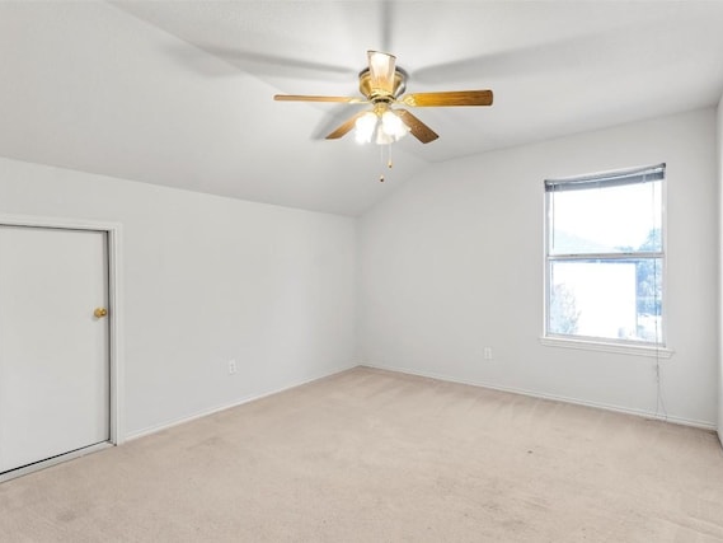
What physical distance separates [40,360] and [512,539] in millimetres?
3133

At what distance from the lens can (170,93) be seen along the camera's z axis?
100 inches

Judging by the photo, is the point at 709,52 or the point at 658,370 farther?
the point at 658,370

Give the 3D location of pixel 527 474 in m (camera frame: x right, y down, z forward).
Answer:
(1.07, 1.30, 2.51)

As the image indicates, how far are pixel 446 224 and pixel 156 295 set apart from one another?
3097 millimetres

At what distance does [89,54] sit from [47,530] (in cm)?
251

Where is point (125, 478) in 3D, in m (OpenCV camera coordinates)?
(-1.51, 1.32, 2.51)

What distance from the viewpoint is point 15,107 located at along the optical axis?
2.24 meters

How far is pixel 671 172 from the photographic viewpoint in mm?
3306

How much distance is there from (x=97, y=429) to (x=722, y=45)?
4879mm

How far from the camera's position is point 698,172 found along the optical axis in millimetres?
3204

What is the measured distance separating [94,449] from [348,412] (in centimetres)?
200

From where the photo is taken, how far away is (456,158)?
4.46 m

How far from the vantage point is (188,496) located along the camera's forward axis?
90.8 inches

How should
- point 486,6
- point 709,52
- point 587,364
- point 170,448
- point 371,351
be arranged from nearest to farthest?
point 486,6 < point 709,52 < point 170,448 < point 587,364 < point 371,351

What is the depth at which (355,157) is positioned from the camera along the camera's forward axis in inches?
160

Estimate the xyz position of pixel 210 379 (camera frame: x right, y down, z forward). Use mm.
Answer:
(-1407, 1006, 3649)

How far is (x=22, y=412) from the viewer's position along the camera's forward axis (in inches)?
103

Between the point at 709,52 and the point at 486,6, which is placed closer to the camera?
the point at 486,6

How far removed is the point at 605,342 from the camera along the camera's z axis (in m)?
3.65

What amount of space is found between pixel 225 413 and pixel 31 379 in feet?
4.90

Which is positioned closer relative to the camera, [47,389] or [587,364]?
[47,389]

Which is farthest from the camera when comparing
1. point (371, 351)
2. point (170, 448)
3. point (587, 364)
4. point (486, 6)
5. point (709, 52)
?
point (371, 351)
